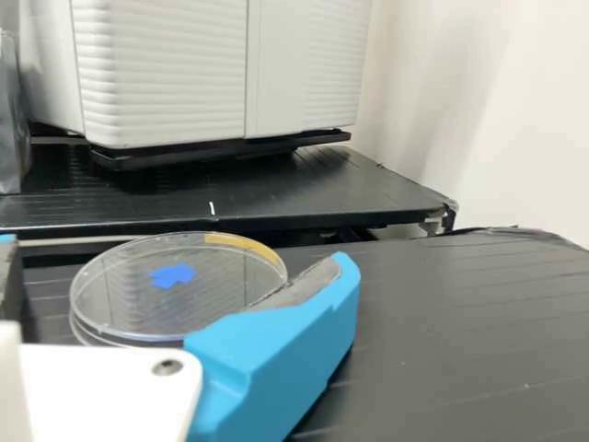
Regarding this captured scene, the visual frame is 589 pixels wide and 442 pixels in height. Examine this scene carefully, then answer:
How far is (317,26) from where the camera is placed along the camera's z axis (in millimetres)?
399

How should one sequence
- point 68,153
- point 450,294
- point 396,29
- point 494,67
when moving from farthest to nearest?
point 396,29
point 68,153
point 494,67
point 450,294

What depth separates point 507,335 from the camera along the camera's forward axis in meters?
0.153

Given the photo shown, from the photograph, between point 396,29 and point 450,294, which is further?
point 396,29

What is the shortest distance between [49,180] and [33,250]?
4.38 inches

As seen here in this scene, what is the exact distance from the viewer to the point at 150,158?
0.324 meters

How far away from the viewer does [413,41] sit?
445mm

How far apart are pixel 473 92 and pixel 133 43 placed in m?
0.290

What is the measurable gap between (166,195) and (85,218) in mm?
66

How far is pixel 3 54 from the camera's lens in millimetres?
280

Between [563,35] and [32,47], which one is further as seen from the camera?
[32,47]

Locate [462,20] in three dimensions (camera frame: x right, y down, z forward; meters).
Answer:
(0.153, -0.187, 0.379)

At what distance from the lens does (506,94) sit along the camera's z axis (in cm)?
34.1

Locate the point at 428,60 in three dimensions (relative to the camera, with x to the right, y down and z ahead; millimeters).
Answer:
(137, -169, 425)

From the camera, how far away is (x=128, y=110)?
0.294 m

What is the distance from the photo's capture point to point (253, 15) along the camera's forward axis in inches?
13.48

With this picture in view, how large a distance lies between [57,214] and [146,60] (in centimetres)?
12.6

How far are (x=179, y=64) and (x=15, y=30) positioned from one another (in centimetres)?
17.6

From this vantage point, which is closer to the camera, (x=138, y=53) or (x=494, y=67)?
(x=138, y=53)

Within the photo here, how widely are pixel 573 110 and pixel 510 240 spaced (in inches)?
4.75

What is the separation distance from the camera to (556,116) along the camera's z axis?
0.303 metres

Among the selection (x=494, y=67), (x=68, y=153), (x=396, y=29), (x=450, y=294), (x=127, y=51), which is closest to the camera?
(x=450, y=294)

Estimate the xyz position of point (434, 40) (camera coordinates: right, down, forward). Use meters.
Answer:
(0.139, -0.185, 0.414)
